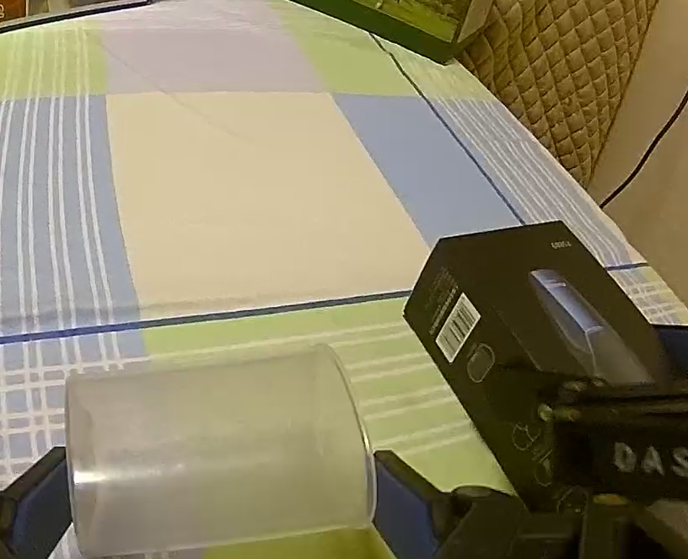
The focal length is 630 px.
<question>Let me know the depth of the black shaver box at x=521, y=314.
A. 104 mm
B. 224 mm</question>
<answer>B.</answer>
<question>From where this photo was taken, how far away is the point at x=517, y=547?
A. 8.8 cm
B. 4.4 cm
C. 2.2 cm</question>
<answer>A.</answer>
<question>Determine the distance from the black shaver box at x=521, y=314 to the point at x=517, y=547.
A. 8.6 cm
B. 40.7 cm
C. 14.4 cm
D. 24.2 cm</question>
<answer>C.</answer>
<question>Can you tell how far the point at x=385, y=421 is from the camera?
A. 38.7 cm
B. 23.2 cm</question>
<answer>B.</answer>
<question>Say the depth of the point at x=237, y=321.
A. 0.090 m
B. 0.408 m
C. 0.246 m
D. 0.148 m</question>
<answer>C.</answer>
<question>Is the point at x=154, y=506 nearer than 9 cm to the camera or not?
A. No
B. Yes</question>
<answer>A.</answer>
